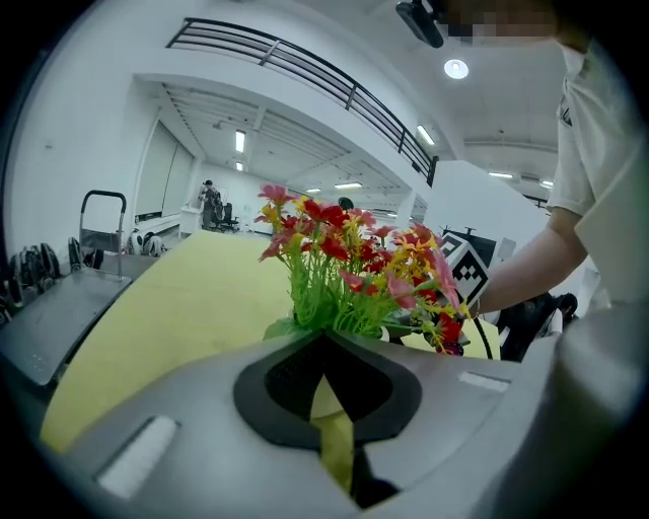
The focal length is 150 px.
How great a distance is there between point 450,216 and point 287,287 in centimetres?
424.1

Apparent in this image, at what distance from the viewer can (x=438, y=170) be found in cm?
332.9

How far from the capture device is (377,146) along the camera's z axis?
2.34 meters

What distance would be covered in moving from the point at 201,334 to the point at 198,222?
4688 mm

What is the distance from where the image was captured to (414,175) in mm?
3015

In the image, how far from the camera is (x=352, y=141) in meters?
2.11

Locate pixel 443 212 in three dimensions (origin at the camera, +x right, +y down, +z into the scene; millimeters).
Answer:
(2985, -1069, 3168)

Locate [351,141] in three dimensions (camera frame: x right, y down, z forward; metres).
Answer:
(0.448, -1.839, 2.118)

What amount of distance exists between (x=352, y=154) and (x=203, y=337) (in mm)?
3561

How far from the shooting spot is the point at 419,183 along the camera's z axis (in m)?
3.19

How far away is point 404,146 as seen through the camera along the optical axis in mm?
2868

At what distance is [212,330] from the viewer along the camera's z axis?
0.16m

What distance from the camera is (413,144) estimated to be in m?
2.95

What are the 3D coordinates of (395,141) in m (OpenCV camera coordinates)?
(1.578, -2.488, 2.703)

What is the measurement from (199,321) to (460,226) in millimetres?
4297

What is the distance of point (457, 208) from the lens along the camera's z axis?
2877 millimetres

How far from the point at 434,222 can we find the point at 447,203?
60.1 centimetres

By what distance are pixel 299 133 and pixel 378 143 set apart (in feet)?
5.03
